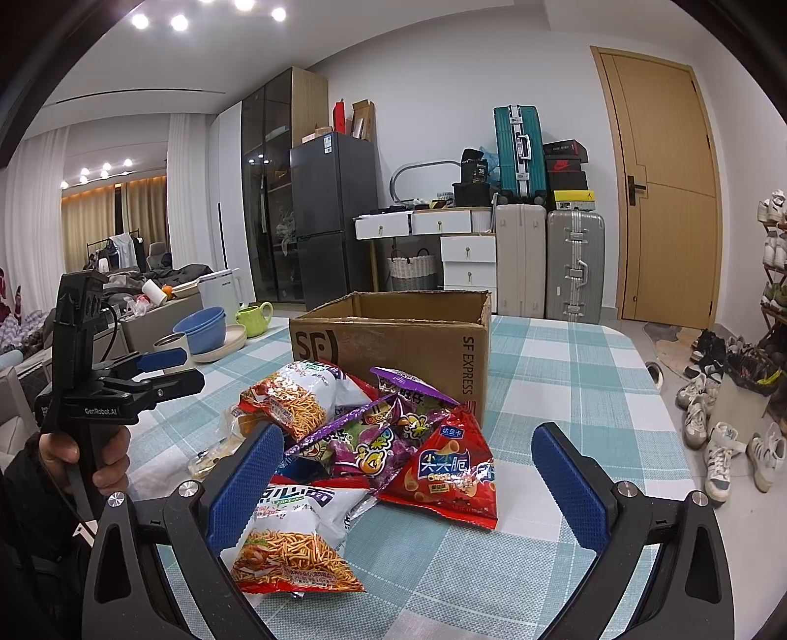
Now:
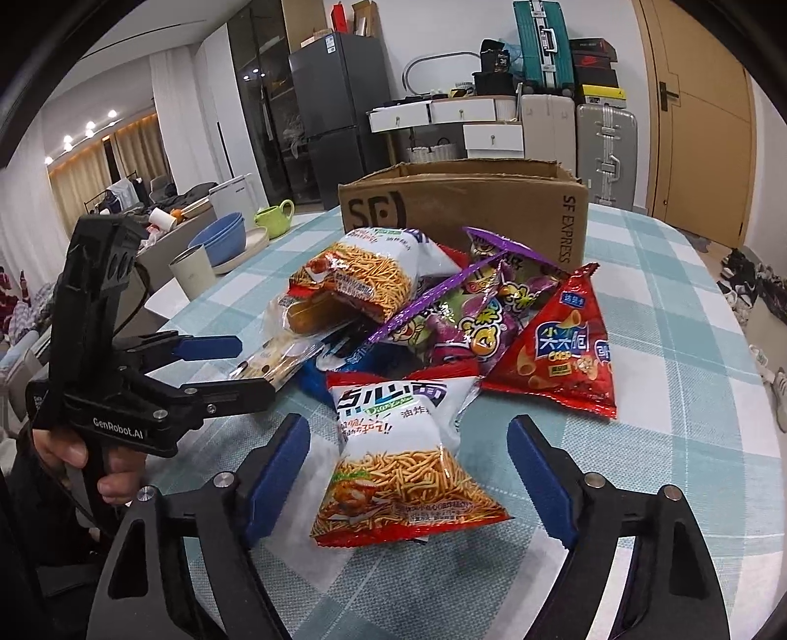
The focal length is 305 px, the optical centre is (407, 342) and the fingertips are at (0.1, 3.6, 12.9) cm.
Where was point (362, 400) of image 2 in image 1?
[272, 494]
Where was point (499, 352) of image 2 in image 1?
[387, 471]
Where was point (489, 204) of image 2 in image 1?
[402, 344]
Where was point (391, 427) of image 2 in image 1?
[284, 515]
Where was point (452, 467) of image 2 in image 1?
[321, 548]
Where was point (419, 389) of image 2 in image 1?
[311, 493]
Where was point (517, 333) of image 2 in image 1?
[409, 457]
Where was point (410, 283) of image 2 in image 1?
[324, 412]
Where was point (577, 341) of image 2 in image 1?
[458, 465]
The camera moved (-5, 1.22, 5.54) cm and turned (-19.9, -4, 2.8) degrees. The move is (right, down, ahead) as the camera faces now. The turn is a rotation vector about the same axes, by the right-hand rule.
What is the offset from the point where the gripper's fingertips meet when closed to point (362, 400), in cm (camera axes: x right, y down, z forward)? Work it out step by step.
In image 1: (272, 494)
Lens distortion: too large to triangulate
Depth by eye ≈ 14.0 cm
Right of the camera = (x − centre x) × depth ÷ focal length = (362 − 407) × 14.0 ÷ 305 = -2.1 cm
Down from the camera = (y − centre y) × depth ÷ focal length = (400 − 342) × 14.0 ÷ 305 = 2.7 cm
Offset = (right, down, depth) − fingertips = (-2.1, 2.7, 14.0) − (0.1, 3.6, 12.9) = (-2.2, -0.9, 1.1) cm
Between the fingers? maybe
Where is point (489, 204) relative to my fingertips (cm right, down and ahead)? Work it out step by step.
In image 1: (402, 344)
Lens distortion: too large to triangulate
Depth by eye ≈ 20.9 cm
Right of the camera ≈ 6.2 cm
Down from the camera ≈ -10.5 cm
Offset = (right, down, depth) − fingertips = (6.2, -10.5, 20.9) − (0.1, 3.6, 12.9) = (6.1, -14.1, 8.0) cm
Between the fingers? no
